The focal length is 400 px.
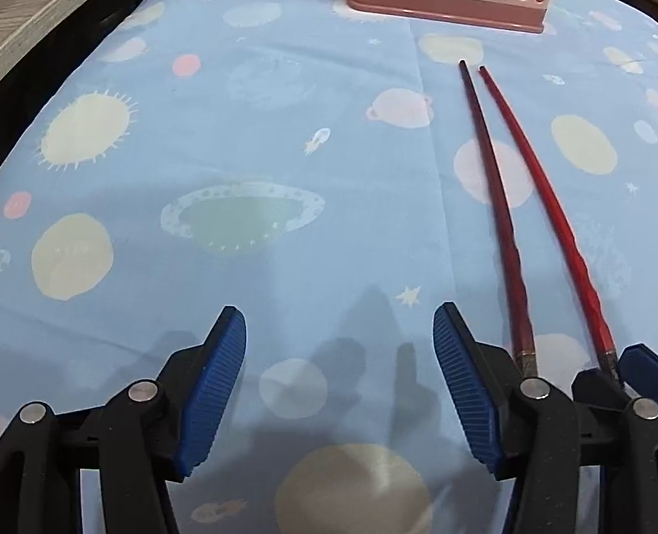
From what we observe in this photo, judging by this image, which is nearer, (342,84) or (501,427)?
(501,427)

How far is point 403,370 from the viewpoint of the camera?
0.149 meters

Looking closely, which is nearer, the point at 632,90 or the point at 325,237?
the point at 325,237

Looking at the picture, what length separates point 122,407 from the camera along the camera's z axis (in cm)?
7.5

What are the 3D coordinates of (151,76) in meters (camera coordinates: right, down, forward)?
(-0.119, -0.122, 0.226)

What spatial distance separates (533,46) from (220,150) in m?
0.268

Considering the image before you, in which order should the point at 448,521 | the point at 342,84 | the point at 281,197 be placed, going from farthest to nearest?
1. the point at 342,84
2. the point at 281,197
3. the point at 448,521

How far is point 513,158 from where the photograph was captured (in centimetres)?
20.3

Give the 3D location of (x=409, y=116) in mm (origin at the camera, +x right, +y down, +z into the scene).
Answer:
(46, -85, 215)

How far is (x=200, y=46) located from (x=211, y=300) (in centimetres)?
19.2

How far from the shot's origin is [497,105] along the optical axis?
223mm

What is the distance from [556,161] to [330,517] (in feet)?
0.704

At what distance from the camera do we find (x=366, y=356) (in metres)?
0.152

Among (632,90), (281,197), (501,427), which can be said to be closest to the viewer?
(501,427)

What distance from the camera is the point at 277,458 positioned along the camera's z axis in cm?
13.2

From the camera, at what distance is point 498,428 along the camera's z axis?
0.073 m

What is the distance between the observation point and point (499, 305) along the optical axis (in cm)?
16.2

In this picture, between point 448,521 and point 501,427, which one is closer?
point 501,427

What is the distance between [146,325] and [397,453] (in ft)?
0.355

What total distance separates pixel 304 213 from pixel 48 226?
0.133m

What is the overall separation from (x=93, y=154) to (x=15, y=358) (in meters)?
0.121

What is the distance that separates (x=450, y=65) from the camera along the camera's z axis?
24.2 cm

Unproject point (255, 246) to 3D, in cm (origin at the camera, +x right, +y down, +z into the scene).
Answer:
(-3.2, -0.9, 17.2)
